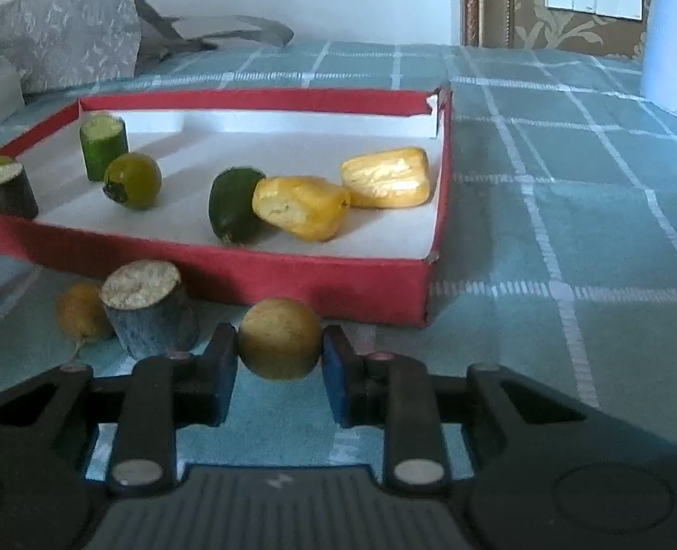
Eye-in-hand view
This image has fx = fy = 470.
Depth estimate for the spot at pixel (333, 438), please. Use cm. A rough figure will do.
Depth: 16 centimeters.

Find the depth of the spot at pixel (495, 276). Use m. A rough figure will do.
The camera is 0.22 meters from the spot at pixel (495, 276).

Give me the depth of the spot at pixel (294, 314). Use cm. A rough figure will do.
It's about 14 centimeters away.

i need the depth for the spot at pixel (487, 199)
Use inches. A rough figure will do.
Roughly 11 inches.

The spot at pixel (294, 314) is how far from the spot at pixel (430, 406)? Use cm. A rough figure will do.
That's roughly 7 centimeters.

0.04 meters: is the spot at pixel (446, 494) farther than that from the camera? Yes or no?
Yes.

